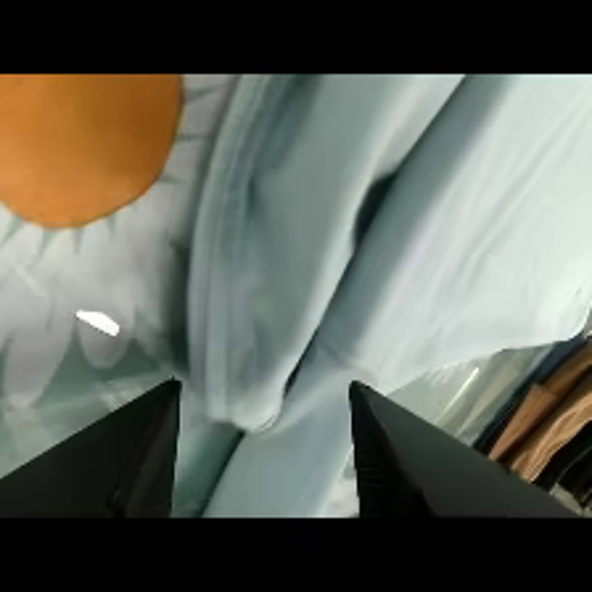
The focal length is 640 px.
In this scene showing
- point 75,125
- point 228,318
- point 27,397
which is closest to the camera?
point 75,125

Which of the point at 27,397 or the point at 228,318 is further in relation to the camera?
the point at 228,318

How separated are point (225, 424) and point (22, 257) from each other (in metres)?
0.110

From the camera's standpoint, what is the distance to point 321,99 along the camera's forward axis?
14.8cm

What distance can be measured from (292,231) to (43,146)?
0.076 m

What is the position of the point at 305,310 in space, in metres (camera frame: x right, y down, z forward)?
(0.009, 0.001, 0.187)

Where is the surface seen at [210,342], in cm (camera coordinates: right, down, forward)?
(-1.8, 1.0, 17.4)

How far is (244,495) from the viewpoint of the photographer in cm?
23.7

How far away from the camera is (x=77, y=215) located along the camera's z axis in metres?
0.120

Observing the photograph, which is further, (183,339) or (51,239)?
(183,339)

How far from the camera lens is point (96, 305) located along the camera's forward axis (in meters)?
0.138

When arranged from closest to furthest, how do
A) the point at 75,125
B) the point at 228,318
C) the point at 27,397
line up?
the point at 75,125
the point at 27,397
the point at 228,318

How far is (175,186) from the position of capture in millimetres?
132

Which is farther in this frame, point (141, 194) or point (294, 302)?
point (294, 302)

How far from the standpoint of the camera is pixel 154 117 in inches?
4.69

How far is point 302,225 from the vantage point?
0.561 feet

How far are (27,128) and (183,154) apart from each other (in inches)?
1.31

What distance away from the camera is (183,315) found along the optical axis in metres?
0.161

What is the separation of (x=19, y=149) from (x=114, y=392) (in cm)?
7.3

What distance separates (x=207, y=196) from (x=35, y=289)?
0.136 ft

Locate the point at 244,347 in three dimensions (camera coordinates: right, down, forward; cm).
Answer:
(-0.9, 1.2, 18.8)

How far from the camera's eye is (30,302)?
125 millimetres

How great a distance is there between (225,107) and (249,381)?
0.095 meters
